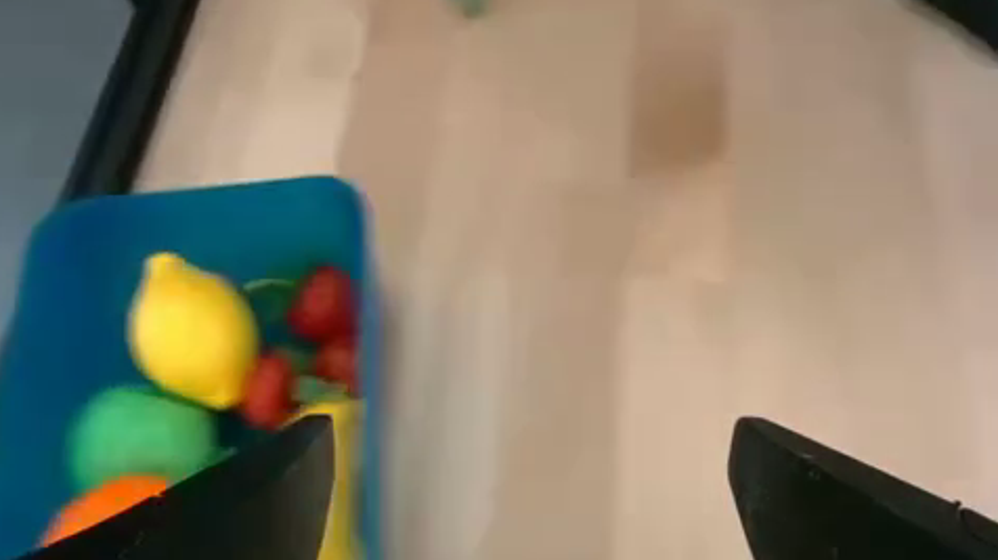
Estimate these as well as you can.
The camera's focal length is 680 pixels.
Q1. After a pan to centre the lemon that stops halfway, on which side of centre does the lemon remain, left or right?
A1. Left

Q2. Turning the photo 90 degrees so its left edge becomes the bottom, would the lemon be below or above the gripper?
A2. Below

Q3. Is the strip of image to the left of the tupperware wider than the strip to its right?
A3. No

